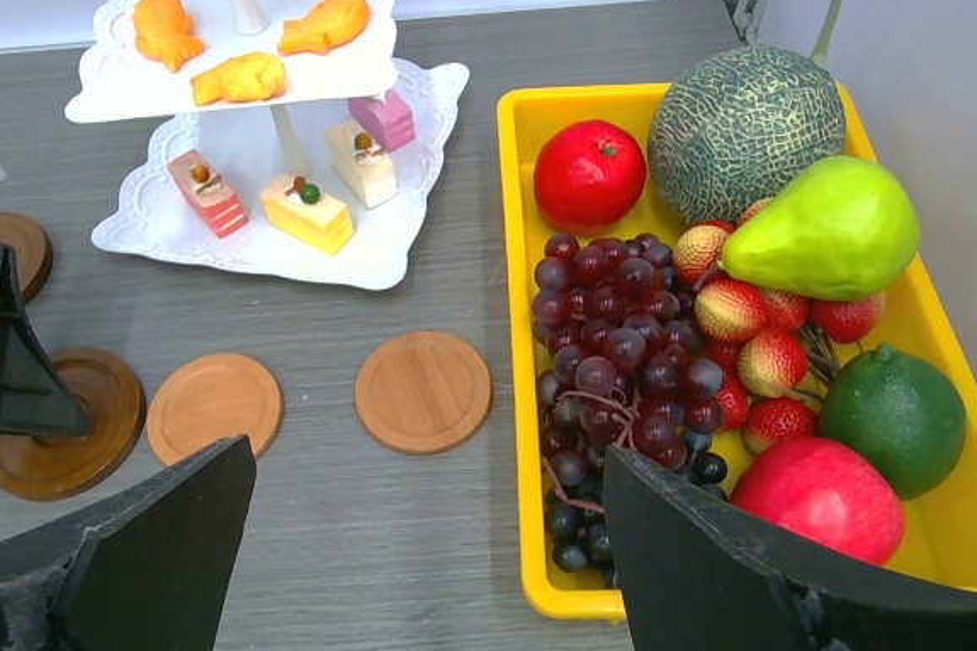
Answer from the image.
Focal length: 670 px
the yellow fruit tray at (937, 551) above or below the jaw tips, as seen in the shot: Below
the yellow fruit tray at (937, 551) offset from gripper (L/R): Right: 27.9 centimetres
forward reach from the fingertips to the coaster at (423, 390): 19.2 centimetres
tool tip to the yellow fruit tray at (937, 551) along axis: 8.0 centimetres
